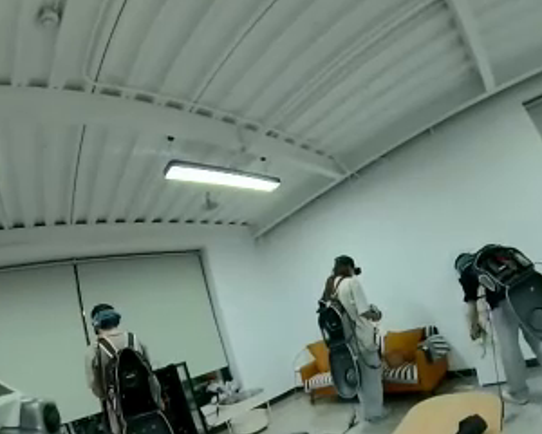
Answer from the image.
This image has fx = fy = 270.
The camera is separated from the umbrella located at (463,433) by 0.60 m.
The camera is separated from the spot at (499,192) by 2.05 m.
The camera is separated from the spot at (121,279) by 3.10 m.
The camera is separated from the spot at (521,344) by 1.63 m.
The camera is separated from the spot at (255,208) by 3.97 m.
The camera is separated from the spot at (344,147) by 3.03 m.
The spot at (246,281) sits 3.93 m from the camera.
